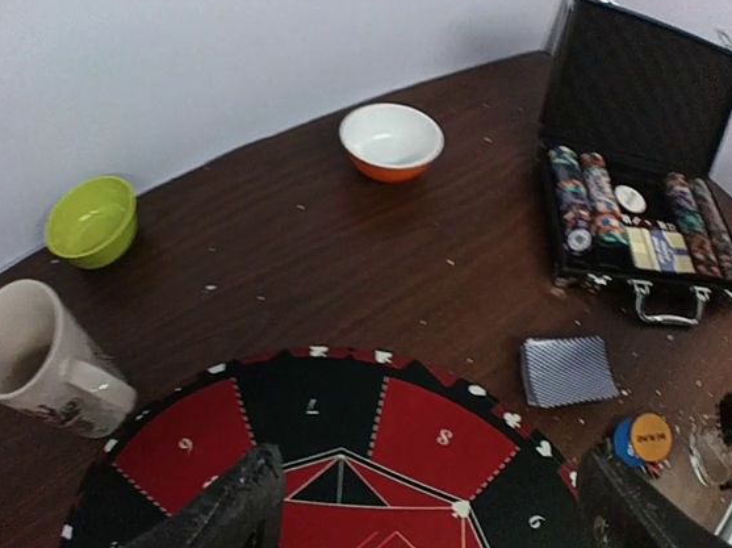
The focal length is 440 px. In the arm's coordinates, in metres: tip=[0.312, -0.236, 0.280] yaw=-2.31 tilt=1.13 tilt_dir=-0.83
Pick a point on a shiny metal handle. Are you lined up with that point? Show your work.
Shiny metal handle: at (640, 287)
Going straight down, the gripper lands at: (371, 526)
Gap right in the image: about 0.280 m
Gap up in the image: about 0.236 m
Image right, in the arm's axes = (cos(yaw), sin(yaw)) = (cos(-2.31), sin(-2.31)) = (-0.674, -0.739)
Image up, in the arm's axes = (-sin(yaw), cos(yaw)) = (0.739, -0.674)
Move = gap right * image right + gap up * image up = 0.280 * (-0.674, -0.739) + 0.236 * (0.739, -0.674) = (-0.014, -0.366) m
Target = tip + move = (0.312, -0.236) + (-0.014, -0.366) = (0.298, -0.602) m
Length of the move = sqrt((-0.014)^2 + (-0.366)^2) = 0.366 m
Lined up (within 0.02 m)? 0.366 >= 0.02, so no
